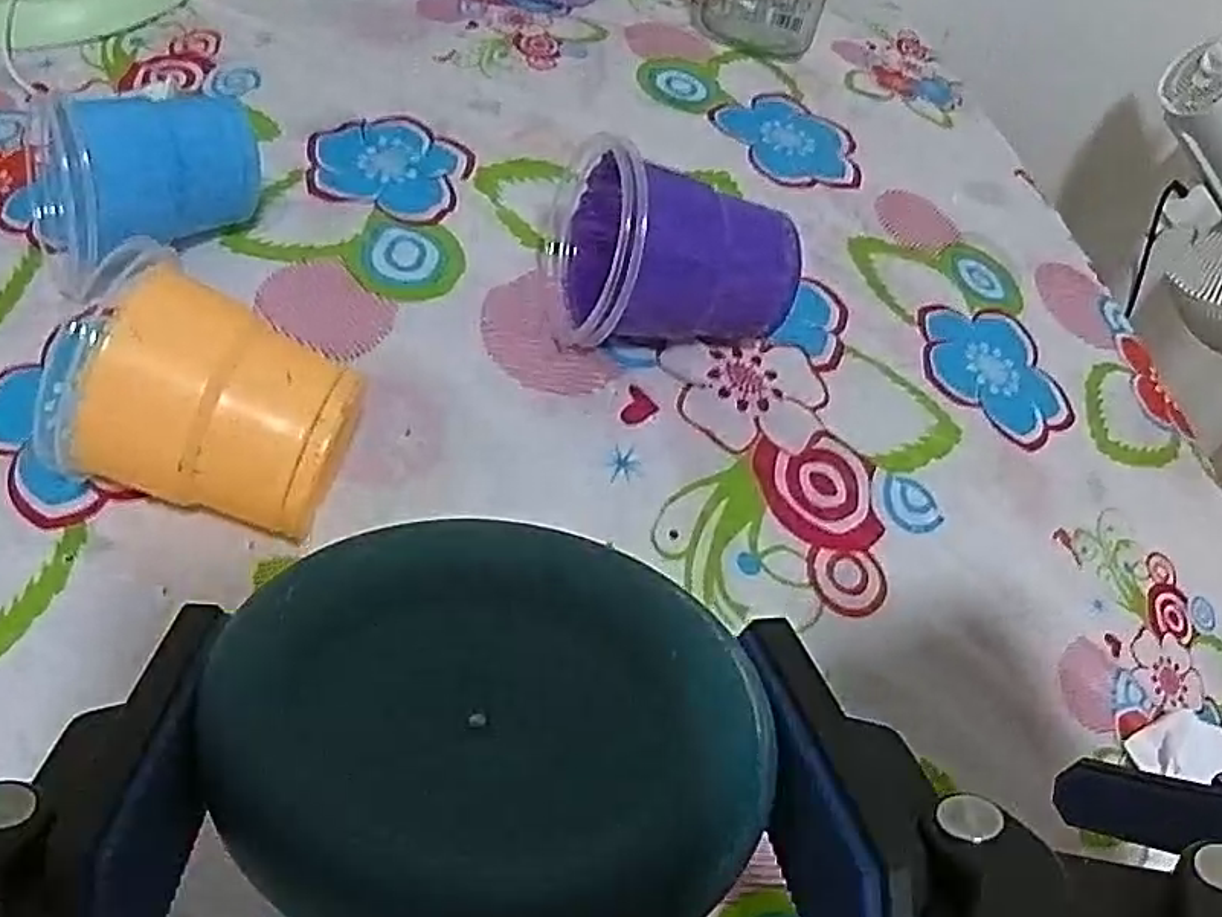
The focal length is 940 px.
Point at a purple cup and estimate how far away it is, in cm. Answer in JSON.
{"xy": [676, 255], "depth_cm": 30.9}
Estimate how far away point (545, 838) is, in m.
0.08
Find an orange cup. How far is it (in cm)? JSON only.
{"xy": [211, 408], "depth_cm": 24.5}
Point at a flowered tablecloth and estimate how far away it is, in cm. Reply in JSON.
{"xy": [470, 415], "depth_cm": 32.4}
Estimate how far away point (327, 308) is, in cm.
35.0
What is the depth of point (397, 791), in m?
0.08
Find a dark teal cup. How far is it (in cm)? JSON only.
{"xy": [485, 766], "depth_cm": 8.7}
